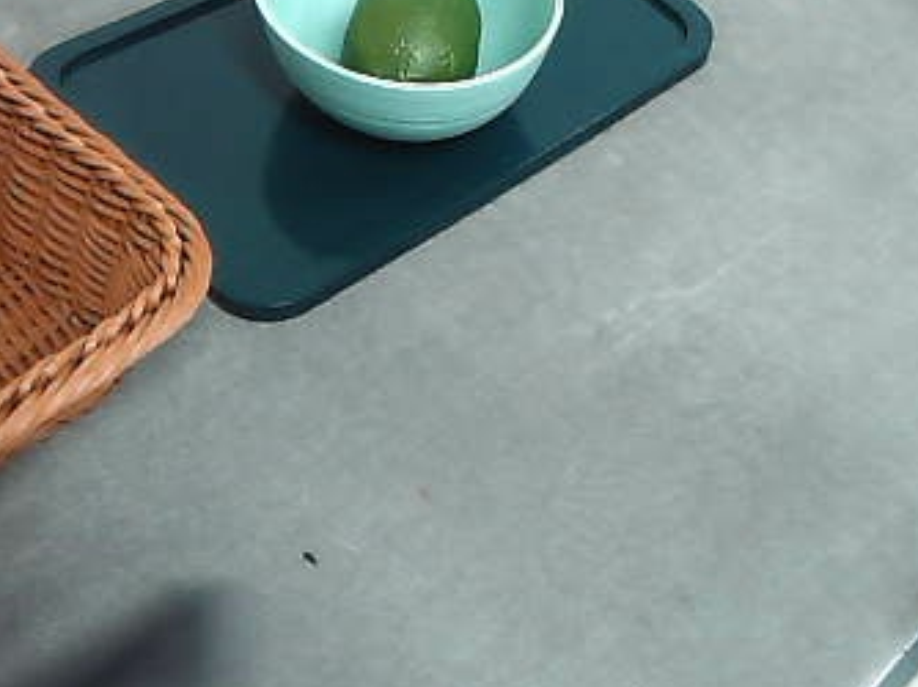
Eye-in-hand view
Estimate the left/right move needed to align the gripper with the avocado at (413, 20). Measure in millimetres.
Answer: left 69 mm
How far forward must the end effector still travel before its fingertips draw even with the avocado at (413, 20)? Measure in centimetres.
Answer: roughly 40.6 cm
